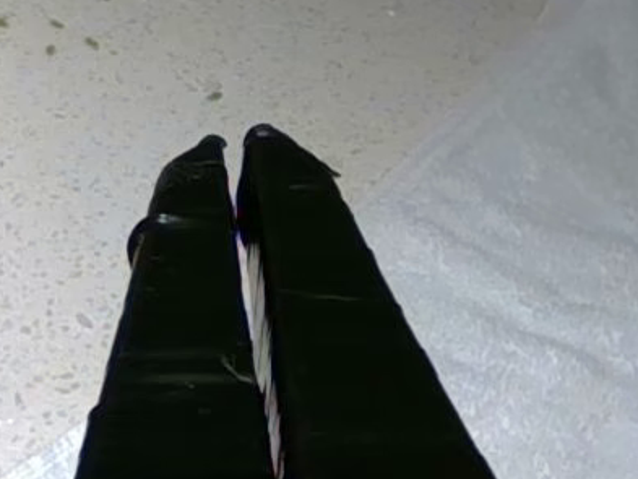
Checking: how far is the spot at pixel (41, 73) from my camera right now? Approximately 0.508 m
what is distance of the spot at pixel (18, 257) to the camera Approximately 0.420 m
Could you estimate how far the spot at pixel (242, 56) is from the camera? Approximately 0.531 m
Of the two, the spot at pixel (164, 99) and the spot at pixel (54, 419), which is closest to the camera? The spot at pixel (54, 419)
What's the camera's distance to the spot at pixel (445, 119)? Approximately 0.498 m
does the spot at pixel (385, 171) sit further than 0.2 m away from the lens Yes
